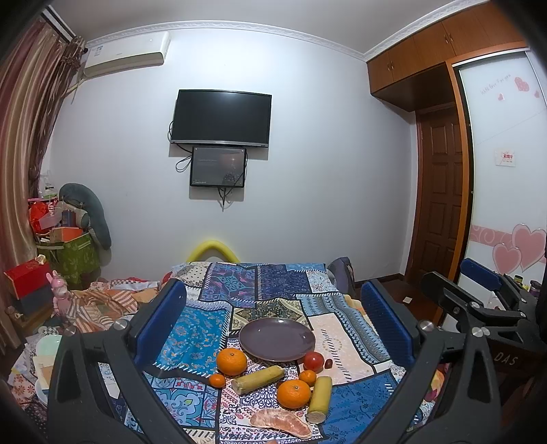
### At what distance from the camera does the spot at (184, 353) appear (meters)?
Estimated at 0.376 meters.

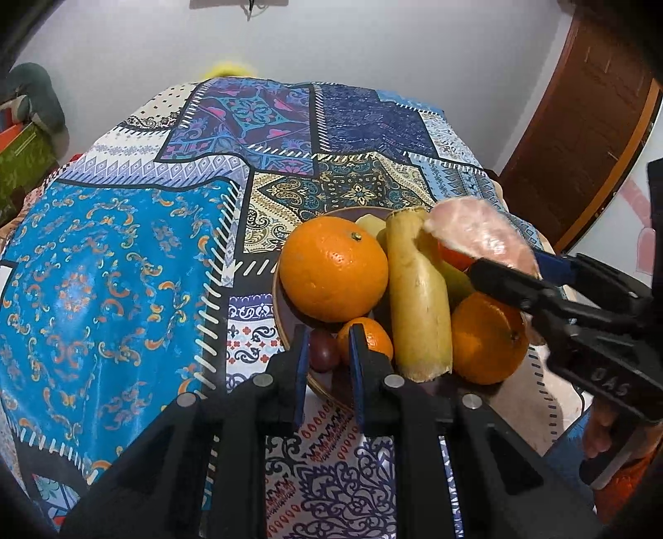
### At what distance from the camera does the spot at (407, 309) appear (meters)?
Estimated at 0.135 meters.

